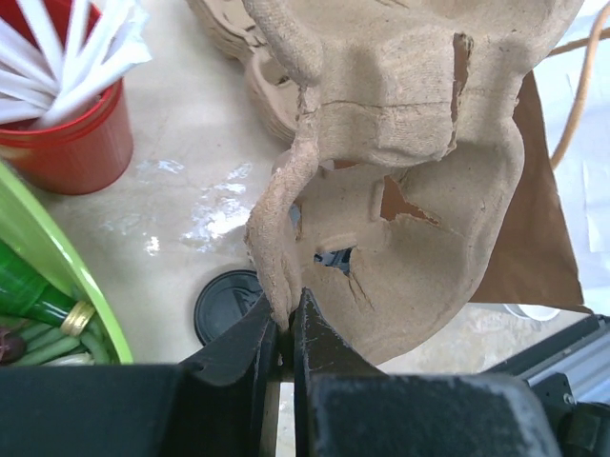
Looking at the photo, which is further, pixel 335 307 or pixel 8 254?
pixel 8 254

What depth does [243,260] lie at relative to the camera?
401 millimetres

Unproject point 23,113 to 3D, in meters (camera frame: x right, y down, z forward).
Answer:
(-0.192, -0.079, 0.245)

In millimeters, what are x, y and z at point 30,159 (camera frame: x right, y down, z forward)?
(-190, -49, 249)

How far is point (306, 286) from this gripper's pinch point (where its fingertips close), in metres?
0.01

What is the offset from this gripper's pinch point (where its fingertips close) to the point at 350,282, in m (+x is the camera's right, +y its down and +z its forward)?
(0.025, -0.002, 0.013)

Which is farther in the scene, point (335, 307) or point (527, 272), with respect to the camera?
point (527, 272)

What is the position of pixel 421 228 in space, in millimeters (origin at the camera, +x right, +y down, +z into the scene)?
(48, -2, 161)

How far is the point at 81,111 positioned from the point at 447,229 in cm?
25.9

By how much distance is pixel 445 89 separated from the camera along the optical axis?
0.09 metres

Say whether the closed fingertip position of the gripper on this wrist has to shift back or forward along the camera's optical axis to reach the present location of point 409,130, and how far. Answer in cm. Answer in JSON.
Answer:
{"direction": "back", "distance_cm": 5.2}

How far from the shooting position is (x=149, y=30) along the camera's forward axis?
1.298 feet

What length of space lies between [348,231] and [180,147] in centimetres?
28.8

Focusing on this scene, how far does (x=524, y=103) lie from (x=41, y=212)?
0.33 meters

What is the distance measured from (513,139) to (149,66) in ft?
1.28

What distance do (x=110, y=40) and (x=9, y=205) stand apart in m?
0.20

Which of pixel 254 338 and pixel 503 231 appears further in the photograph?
pixel 503 231

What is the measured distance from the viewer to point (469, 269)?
6.03 inches

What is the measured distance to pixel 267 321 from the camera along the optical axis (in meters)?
0.10

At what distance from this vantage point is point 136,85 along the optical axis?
1.258ft

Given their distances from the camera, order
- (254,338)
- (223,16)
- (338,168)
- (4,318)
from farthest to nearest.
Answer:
1. (223,16)
2. (4,318)
3. (338,168)
4. (254,338)

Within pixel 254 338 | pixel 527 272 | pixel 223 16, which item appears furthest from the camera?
pixel 223 16

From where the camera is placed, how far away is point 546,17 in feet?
0.33

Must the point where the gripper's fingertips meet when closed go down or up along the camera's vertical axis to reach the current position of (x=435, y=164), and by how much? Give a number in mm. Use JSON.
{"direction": "up", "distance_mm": 51}

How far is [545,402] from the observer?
51.8 centimetres

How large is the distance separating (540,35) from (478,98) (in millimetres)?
21

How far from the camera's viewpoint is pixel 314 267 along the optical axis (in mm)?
161
